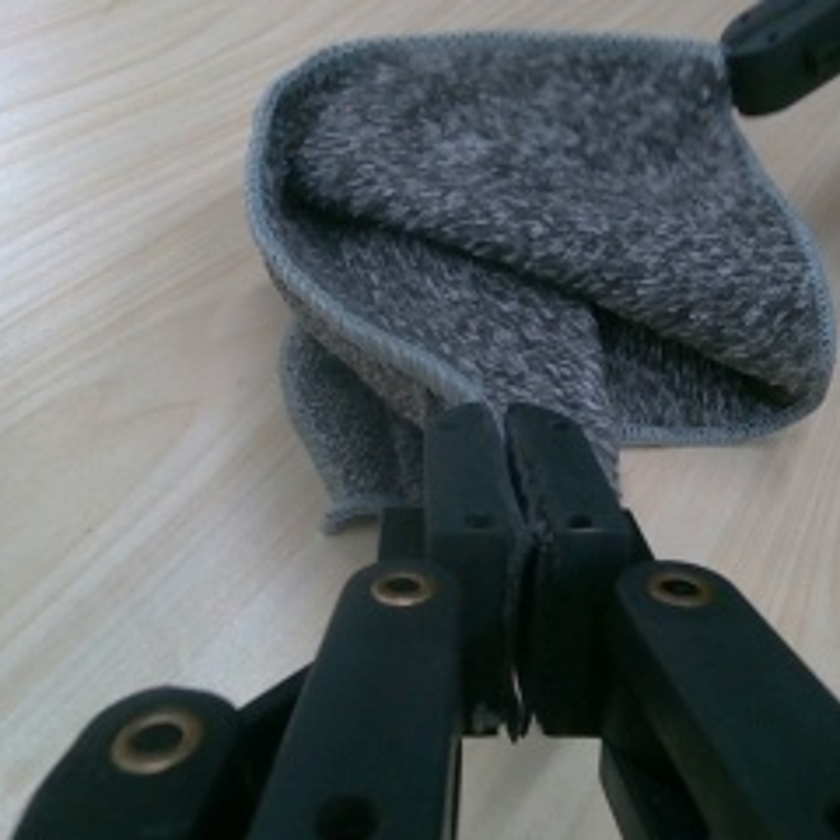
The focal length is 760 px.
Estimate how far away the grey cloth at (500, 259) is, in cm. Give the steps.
Real size ≈ 13.3 cm
Edge pixels: (286, 295), (794, 212)
Size in pixels = sqrt((794 - 286)^2 + (295 - 212)^2) = 515 px
Distance = focal length * real size / size in pixels = 760 * 13.3 / 515 = 19.6 cm
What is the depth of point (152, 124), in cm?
26.2
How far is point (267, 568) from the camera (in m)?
0.175
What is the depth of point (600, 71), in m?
0.209
